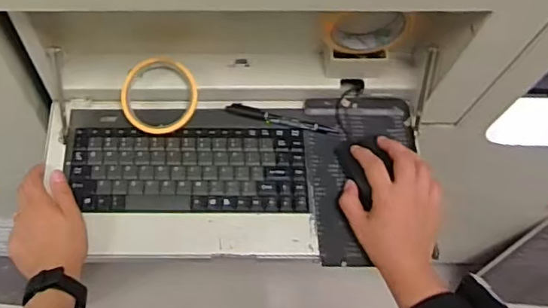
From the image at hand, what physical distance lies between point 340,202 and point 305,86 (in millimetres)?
151

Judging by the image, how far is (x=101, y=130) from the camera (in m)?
0.643

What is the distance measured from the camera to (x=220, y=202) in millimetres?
620

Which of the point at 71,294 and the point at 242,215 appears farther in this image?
the point at 242,215

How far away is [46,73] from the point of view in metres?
0.587

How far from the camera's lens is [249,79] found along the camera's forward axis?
67.4 centimetres

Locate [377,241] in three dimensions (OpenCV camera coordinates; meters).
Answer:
(0.105, 0.090, 0.589)

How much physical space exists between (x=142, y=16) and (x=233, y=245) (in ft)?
1.076

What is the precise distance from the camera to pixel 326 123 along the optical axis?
0.678 meters

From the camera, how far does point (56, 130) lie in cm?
63.6

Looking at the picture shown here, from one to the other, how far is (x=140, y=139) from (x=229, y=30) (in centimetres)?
19.9

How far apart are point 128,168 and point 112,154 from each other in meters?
0.027

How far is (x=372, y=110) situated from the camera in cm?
70.1

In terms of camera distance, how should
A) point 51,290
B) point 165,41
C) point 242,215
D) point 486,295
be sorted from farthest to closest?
1. point 165,41
2. point 242,215
3. point 486,295
4. point 51,290

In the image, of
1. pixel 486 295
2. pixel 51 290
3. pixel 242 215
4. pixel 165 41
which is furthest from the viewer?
pixel 165 41

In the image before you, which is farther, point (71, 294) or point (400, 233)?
point (400, 233)

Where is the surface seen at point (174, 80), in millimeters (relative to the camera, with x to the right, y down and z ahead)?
(-121, -88, 651)

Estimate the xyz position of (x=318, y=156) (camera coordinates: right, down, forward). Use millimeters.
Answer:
(51, 2, 659)

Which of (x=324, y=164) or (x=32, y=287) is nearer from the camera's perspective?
(x=32, y=287)

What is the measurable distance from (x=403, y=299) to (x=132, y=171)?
32.2cm

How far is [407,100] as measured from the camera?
2.280 ft

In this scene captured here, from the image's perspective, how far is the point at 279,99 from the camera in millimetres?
677
